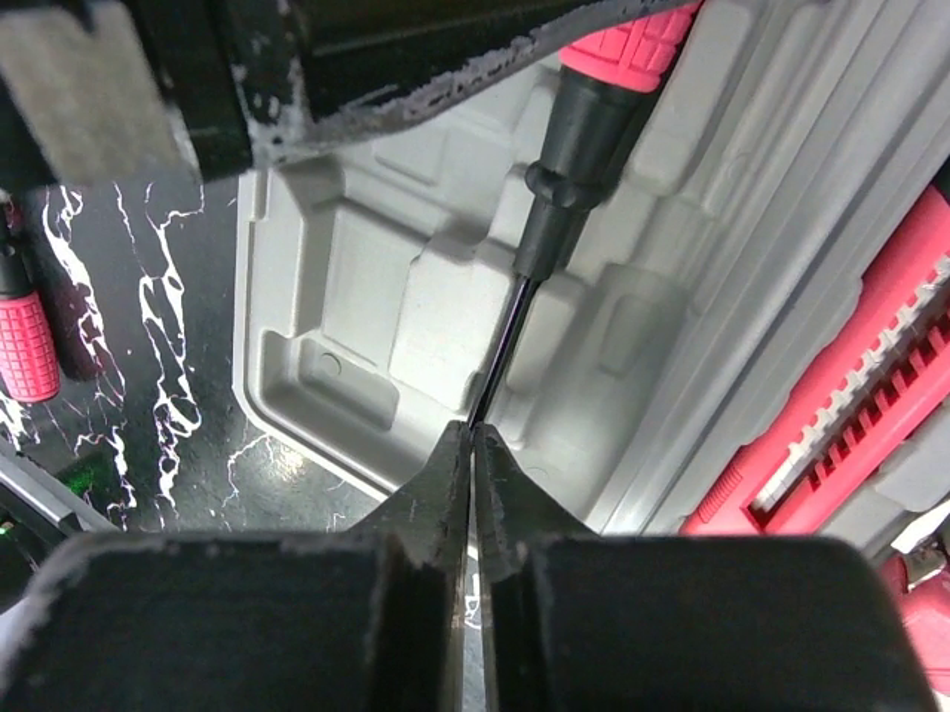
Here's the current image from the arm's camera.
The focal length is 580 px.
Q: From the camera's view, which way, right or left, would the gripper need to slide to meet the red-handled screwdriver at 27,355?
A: left
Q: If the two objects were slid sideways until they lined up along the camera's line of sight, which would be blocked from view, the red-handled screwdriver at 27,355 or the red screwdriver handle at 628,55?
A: the red-handled screwdriver
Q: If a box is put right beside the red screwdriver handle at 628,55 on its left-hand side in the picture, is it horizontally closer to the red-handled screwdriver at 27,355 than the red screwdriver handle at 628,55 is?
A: yes
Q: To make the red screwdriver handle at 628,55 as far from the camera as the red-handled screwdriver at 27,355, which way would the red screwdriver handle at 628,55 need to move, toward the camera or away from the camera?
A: away from the camera
